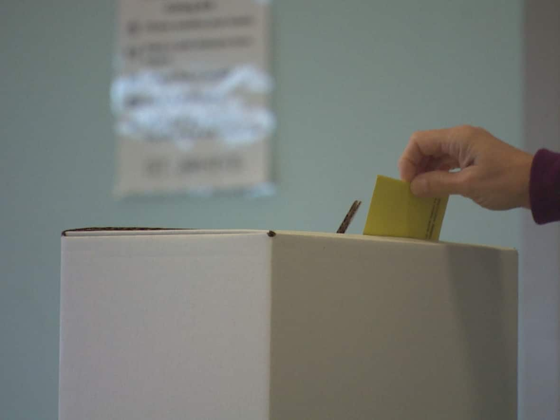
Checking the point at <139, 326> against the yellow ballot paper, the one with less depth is the point at <139, 326>.
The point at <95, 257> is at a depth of 31in.
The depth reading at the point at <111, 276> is 30in.
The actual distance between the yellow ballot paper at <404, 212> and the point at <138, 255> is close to 11in.
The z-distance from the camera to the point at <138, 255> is 30in.
